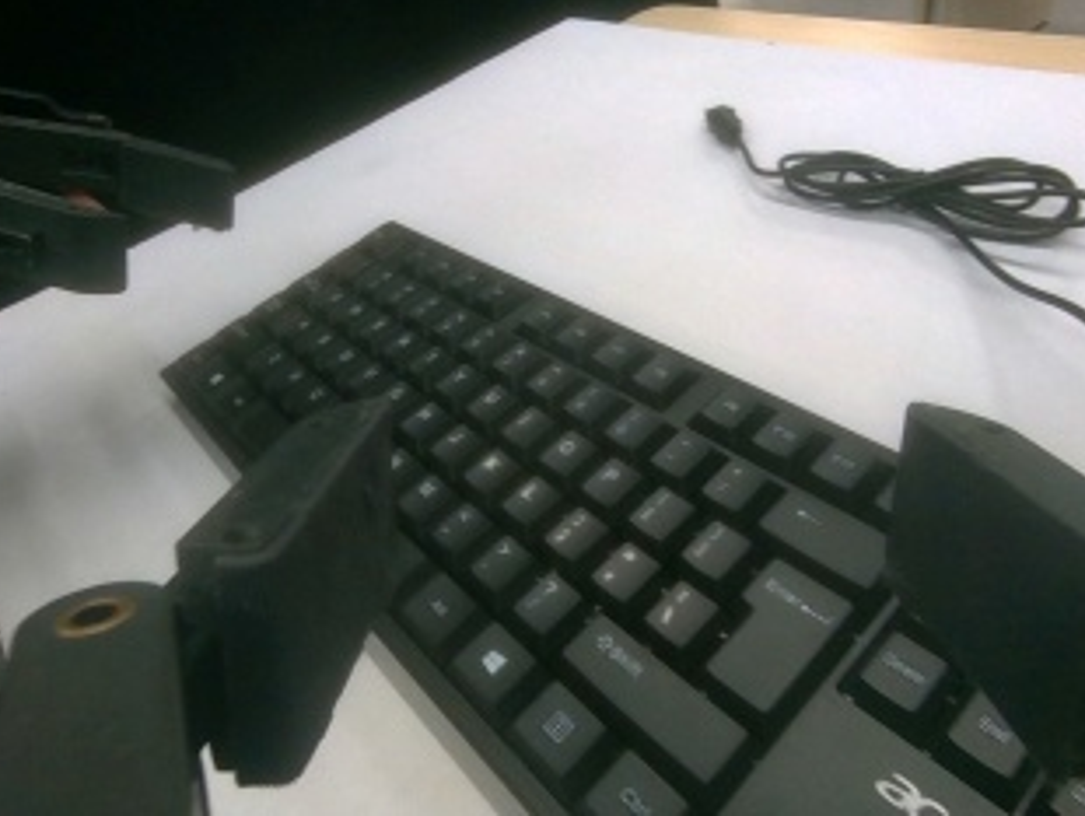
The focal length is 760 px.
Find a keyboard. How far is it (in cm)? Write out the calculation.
Position in the image: (652, 635)
Opposite edges: (475, 745), (845, 429)
Apparent span = sqrt((845 - 475)^2 + (745 - 429)^2) = 487 px
True span: about 12.7 cm
Depth = focal length * true span / apparent span = 760 * 12.7 / 487 = 19.8 cm
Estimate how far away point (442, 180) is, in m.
0.439
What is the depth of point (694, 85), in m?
0.462
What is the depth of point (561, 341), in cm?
26.7
